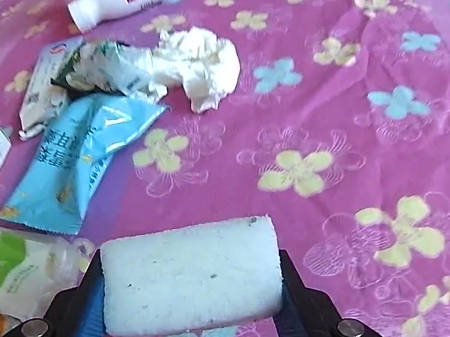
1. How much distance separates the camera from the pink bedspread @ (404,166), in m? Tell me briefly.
It's 0.183 m away.
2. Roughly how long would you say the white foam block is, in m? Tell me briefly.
That's around 0.051 m.
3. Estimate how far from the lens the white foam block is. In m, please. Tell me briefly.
Around 0.098 m.
